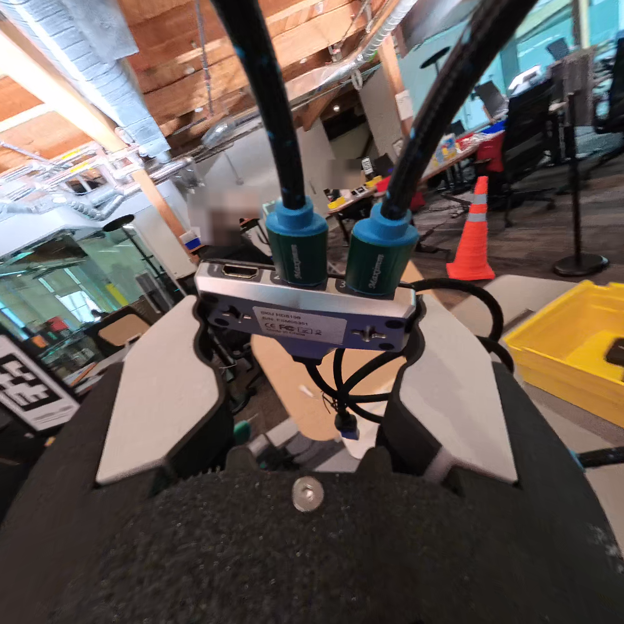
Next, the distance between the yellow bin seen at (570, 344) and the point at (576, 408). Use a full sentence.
From the yellow bin seen at (570, 344) to the point at (576, 408) it is 0.140 metres.
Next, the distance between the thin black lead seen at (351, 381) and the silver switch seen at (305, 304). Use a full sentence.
From the thin black lead seen at (351, 381) to the silver switch seen at (305, 304) it is 0.093 metres.
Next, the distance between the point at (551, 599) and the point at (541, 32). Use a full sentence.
From the point at (551, 599) to the point at (541, 32) it is 8.063 metres.
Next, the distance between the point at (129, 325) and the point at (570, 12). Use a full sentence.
From the point at (129, 325) to the point at (570, 12) it is 8.695 metres.
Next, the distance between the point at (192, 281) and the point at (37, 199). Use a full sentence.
From the point at (192, 281) to the point at (37, 199) it is 3.525 metres.
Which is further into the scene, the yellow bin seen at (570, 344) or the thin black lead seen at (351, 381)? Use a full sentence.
In this photo, of the yellow bin seen at (570, 344) and the thin black lead seen at (351, 381), the more distant one is the yellow bin.
